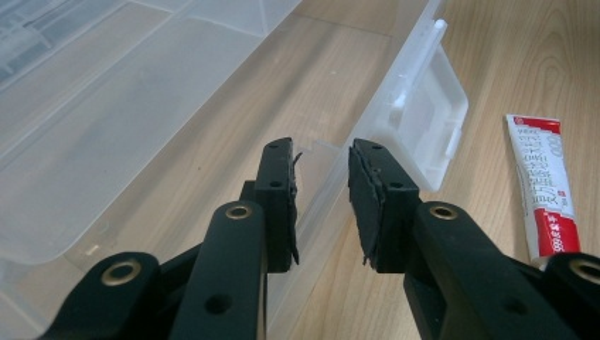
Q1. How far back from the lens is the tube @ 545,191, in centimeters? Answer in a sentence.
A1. Along the camera's viewing axis, the tube @ 545,191 is 18.7 cm out.

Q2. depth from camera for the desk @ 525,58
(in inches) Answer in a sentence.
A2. Looking through the camera, the desk @ 525,58 is about 10.7 in away.

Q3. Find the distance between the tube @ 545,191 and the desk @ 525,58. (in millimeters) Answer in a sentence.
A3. The direct distance between the tube @ 545,191 and the desk @ 525,58 works out to 149 mm.

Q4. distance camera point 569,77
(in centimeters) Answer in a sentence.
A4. From where the picture was taken, point 569,77 is about 25.5 cm away.

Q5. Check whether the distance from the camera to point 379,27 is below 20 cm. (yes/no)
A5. no

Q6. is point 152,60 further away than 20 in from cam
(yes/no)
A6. no

